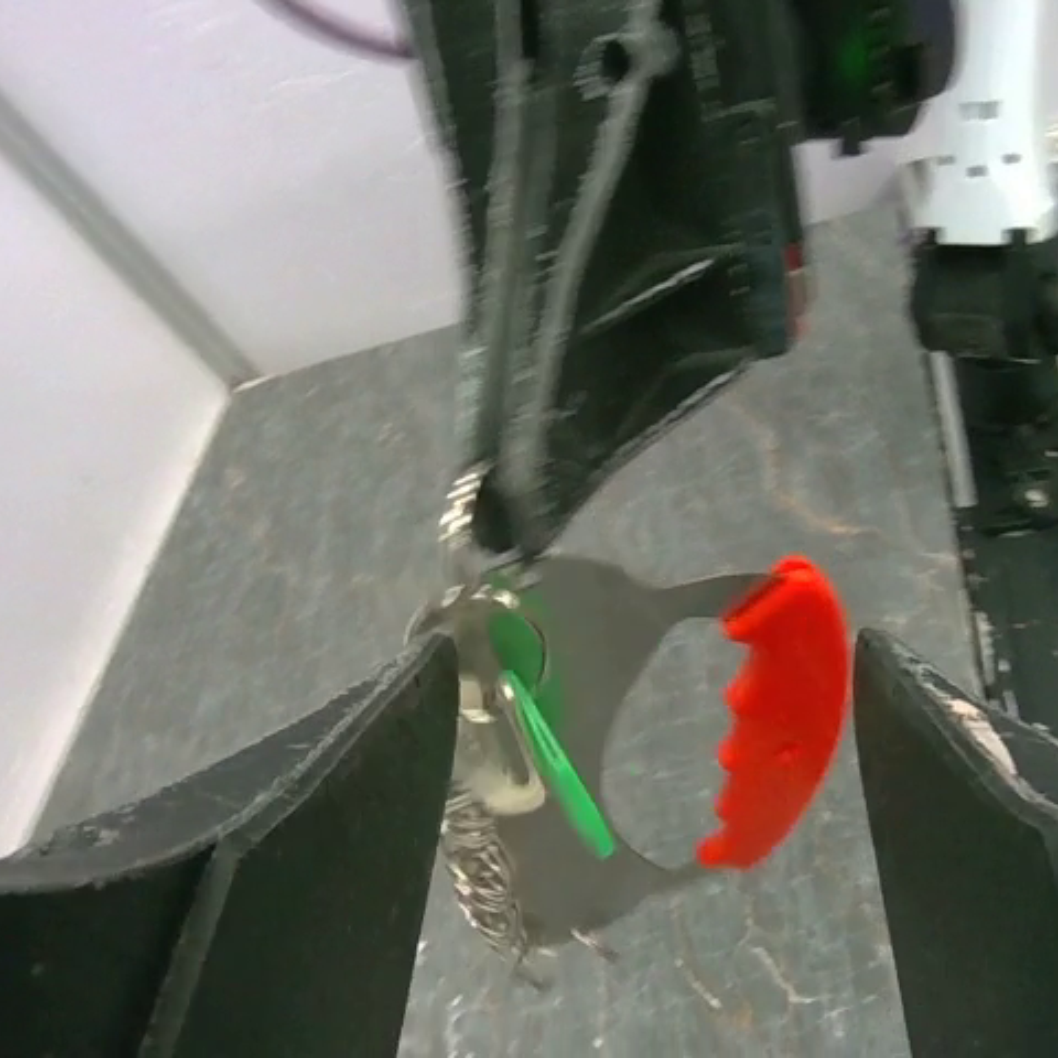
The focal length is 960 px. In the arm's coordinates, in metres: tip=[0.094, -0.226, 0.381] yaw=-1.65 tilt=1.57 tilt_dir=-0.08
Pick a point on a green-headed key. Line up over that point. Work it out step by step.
Green-headed key: pixel (541, 730)
Spot straight below the gripper: below the image
Error right in the image ~ -0.019 m
Error up in the image ~ -0.010 m, ignoring height (the point only appears above the landing spot because of the viewpoint)
Image right, in the arm's axes = (cos(yaw), sin(yaw)) = (cos(-1.65), sin(-1.65)) = (-0.079, -0.997)
Image up, in the arm's axes = (-sin(yaw), cos(yaw)) = (0.997, -0.079)
Move = error right * image right + error up * image up = -0.019 * (-0.079, -0.997) + (-0.010) * (0.997, -0.079) = (-0.008, 0.020) m
Target = tip + move = (0.094, -0.226) + (-0.008, 0.020) = (0.086, -0.206) m
Distance to move = sqrt((-0.008)**2 + 0.020**2) = 0.022 m
Lined up before the move (within 0.02 m)? 0.022 >= 0.02, so no
